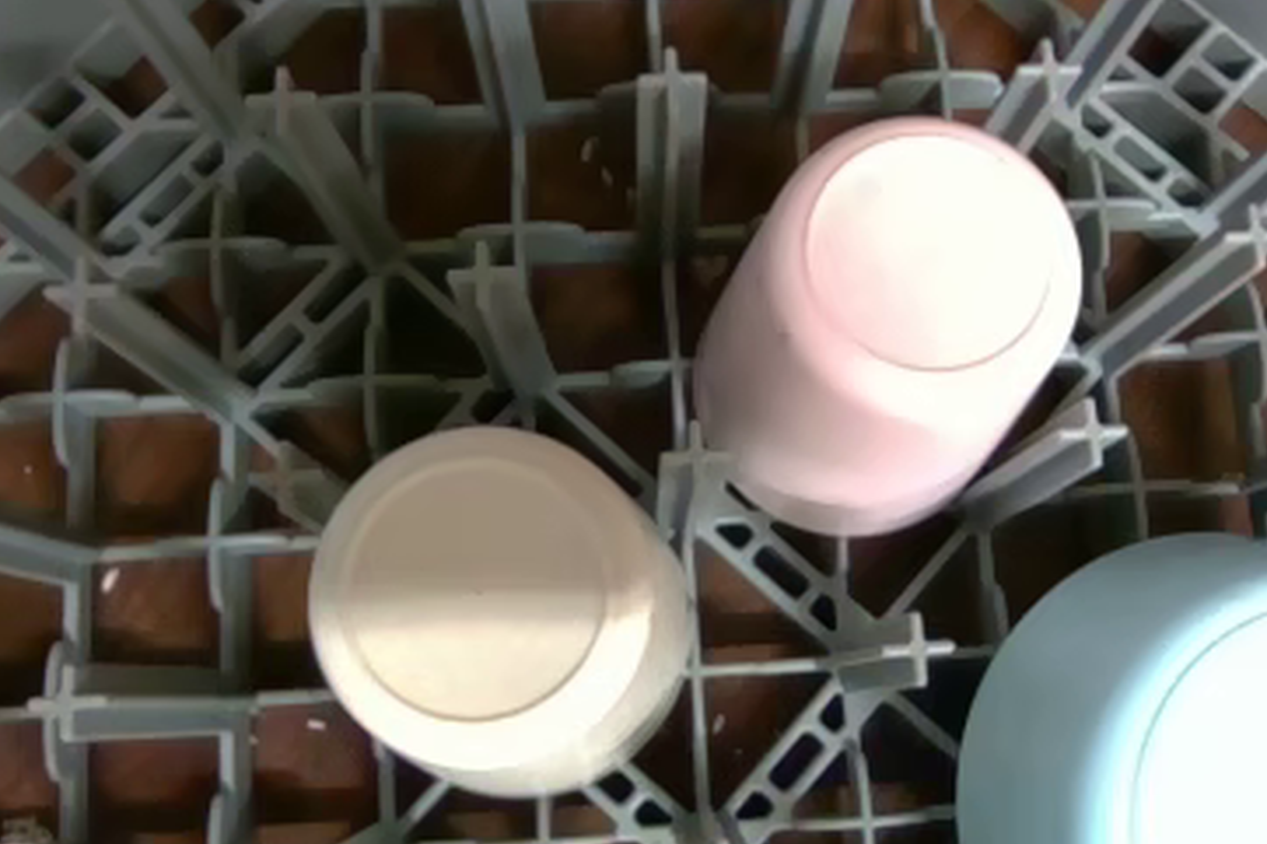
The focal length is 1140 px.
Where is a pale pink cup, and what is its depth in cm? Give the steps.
Location: (897, 309)
Edge pixels: (749, 246), (1019, 408)
Apparent size = √((1019 − 749)² + (408 − 246)²) = 315 px
Physical size ≈ 5.7 cm
Depth = focal length × physical size / apparent size = 1140 × 5.7 / 315 = 20.6 cm
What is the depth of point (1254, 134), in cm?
32.3
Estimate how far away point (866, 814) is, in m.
0.275
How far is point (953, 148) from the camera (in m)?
0.205
